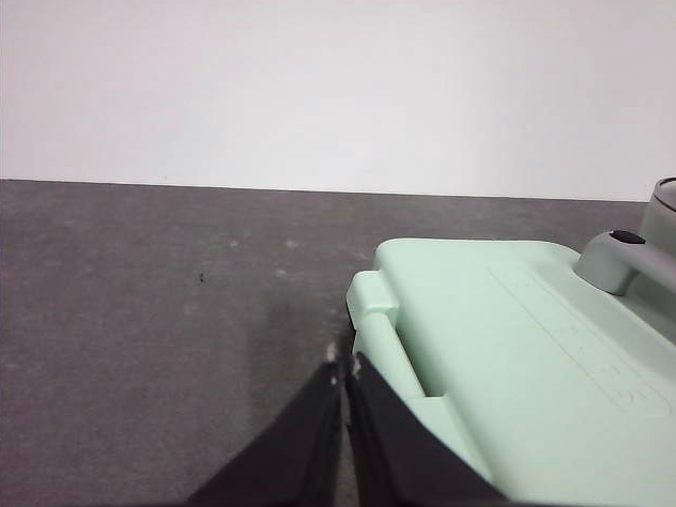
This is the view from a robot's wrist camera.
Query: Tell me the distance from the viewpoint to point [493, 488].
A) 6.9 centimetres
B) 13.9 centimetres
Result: A)
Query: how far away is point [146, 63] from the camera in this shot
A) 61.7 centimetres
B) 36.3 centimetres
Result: A)
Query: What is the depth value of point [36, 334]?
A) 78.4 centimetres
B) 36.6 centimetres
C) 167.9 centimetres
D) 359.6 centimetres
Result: B)
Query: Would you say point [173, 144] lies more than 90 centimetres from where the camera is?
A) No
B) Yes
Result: A)
